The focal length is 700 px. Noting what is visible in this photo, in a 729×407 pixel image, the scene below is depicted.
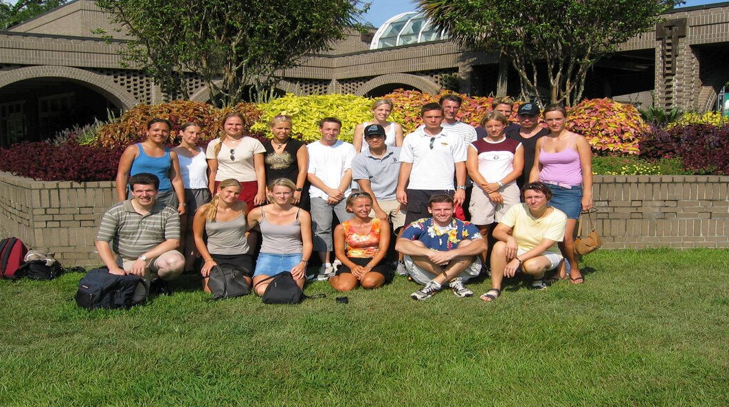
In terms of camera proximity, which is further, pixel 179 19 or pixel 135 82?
pixel 135 82

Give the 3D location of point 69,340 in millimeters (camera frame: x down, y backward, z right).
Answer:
(877, -4441, -1880)

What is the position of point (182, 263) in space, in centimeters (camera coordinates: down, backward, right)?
(49, -567, -148)

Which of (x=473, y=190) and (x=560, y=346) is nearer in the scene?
(x=560, y=346)

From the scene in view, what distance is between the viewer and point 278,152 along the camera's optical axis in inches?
257

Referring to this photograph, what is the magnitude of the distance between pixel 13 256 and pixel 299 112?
3654 mm

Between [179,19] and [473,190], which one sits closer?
[473,190]

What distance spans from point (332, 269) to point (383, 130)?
137 cm

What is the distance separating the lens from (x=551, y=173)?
6126mm

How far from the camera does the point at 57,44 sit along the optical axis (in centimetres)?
1836

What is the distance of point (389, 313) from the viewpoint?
509cm

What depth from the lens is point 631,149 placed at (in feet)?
30.8

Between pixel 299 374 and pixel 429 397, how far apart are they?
753 millimetres

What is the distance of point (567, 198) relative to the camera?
608 cm

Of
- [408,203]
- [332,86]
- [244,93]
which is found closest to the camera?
[408,203]

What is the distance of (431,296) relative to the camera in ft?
18.3

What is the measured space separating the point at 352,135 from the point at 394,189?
199cm

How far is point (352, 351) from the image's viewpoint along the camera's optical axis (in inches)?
166

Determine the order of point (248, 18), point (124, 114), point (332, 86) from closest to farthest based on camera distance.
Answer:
point (124, 114)
point (248, 18)
point (332, 86)

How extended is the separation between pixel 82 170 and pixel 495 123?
4.27m

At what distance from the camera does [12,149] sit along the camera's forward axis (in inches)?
358

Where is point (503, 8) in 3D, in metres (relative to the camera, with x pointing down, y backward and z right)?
(-4.38, -15.72, 3.12)

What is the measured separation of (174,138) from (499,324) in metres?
5.64
